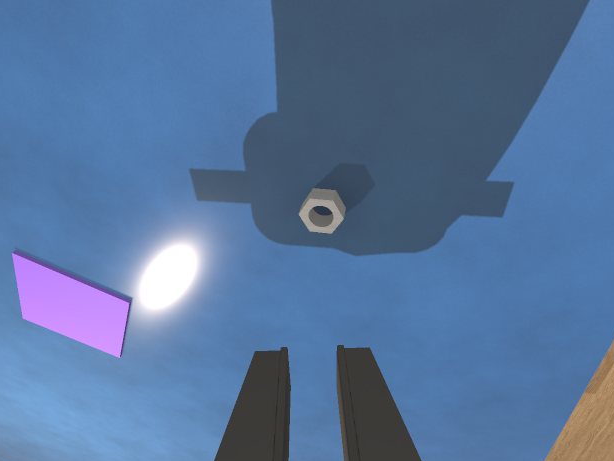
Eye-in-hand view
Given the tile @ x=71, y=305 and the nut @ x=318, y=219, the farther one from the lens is the tile.
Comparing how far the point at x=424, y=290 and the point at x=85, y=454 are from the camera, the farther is the point at x=85, y=454.
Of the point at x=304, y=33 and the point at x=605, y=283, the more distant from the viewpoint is the point at x=605, y=283.
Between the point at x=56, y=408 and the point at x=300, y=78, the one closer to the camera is the point at x=300, y=78.
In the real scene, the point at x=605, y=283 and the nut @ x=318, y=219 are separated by 0.147 meters, point to point.
